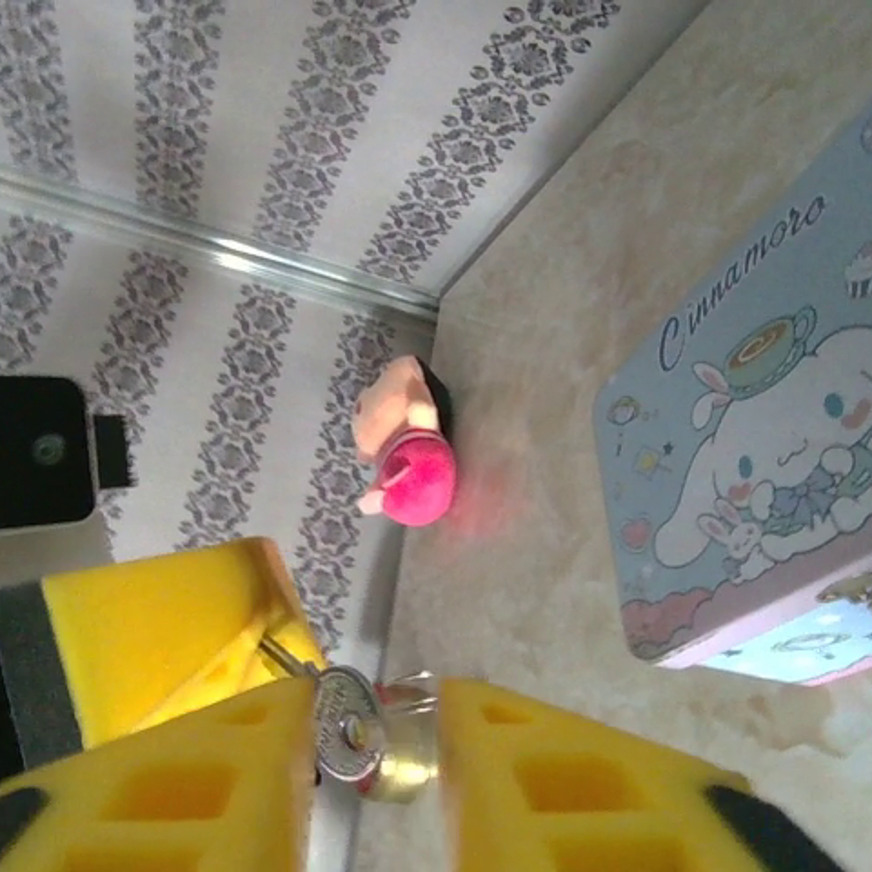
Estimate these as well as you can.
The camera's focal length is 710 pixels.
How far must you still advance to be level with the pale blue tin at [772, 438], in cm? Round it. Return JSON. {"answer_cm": 13}
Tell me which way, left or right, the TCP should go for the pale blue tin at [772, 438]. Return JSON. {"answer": "right"}
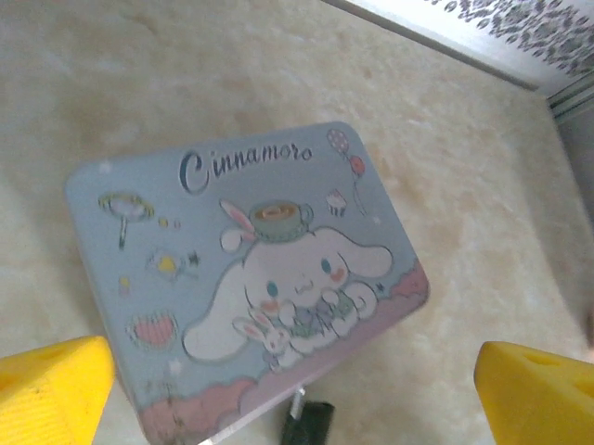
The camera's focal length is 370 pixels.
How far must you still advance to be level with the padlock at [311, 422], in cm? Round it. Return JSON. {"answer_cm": 8}
